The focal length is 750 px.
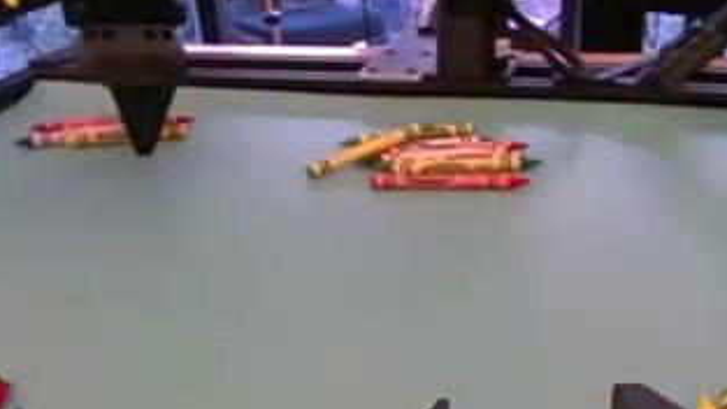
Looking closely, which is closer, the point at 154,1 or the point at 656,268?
the point at 656,268

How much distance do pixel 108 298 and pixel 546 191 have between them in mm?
238

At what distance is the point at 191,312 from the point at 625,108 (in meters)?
0.358

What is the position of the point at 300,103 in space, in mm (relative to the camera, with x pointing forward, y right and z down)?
(592, -46, -75)

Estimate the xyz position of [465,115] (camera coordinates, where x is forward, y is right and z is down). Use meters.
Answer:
(0.549, 0.075, -0.064)

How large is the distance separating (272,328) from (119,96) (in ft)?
0.751

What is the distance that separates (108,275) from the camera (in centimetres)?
37.4

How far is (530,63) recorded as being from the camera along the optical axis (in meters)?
0.601

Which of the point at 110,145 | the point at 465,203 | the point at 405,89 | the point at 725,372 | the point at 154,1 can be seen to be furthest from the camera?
the point at 405,89

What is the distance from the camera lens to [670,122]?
511 millimetres

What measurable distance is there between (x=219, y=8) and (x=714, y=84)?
186.4 centimetres

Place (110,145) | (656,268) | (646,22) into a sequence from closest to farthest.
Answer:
(656,268), (110,145), (646,22)

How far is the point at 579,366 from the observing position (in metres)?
0.280

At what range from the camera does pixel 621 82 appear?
0.545 metres

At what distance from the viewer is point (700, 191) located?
1.356 feet

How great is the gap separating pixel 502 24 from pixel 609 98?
9.6 cm

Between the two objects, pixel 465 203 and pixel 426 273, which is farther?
pixel 465 203

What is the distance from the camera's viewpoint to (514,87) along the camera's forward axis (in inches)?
22.40

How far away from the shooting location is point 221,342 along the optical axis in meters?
0.315

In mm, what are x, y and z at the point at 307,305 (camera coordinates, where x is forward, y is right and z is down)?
(334, -24, 45)

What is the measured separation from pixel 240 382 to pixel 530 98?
363mm

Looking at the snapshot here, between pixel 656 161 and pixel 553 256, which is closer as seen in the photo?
pixel 553 256

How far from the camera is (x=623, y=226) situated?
0.382 metres
